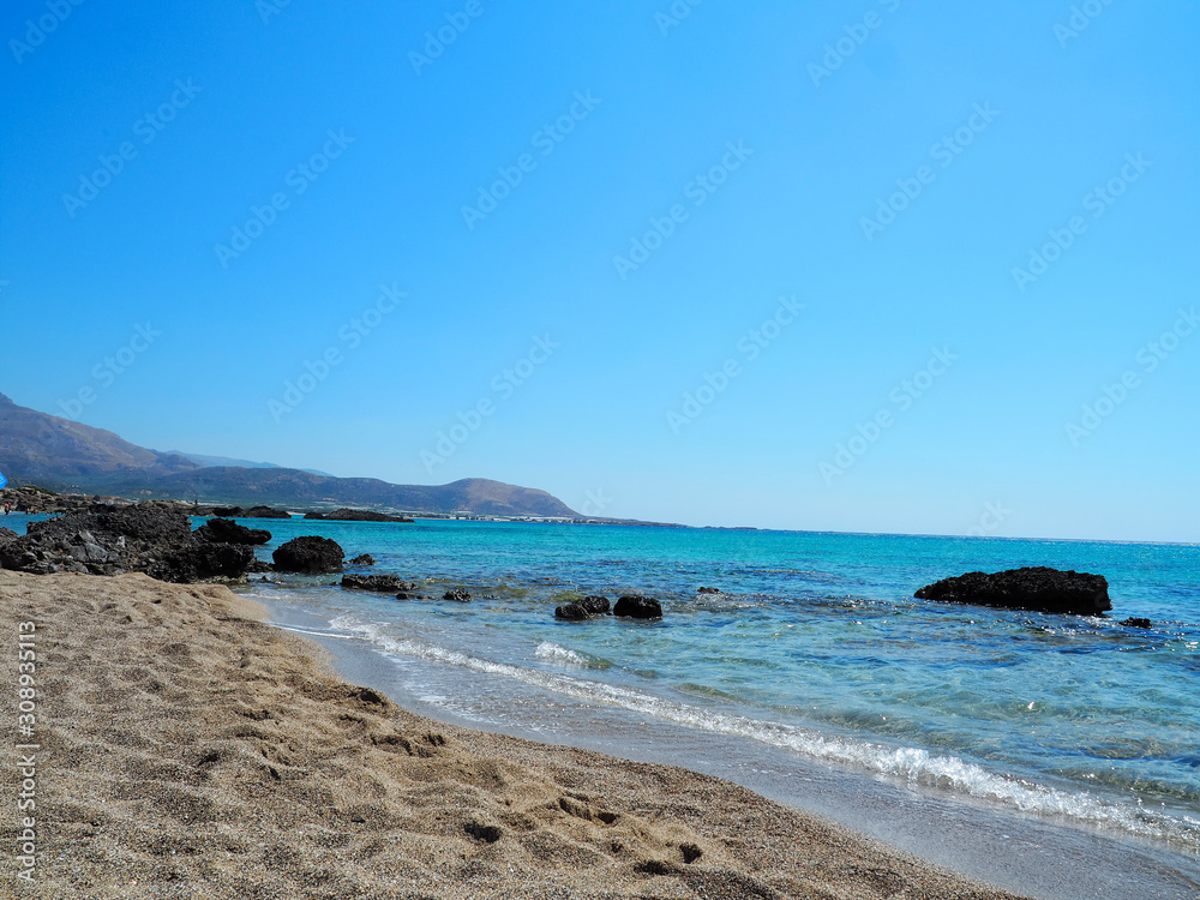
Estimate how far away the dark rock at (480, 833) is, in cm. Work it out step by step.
Edge pixels: (463, 826), (500, 836)
Actual span: about 25.0 cm
Span in pixels = sqrt((500 - 463)^2 + (836 - 826)^2) = 38 px
Focal length: about 660 px
Distance = focal length * actual span / span in pixels = 660 * 25.0 / 38 = 434.2 cm
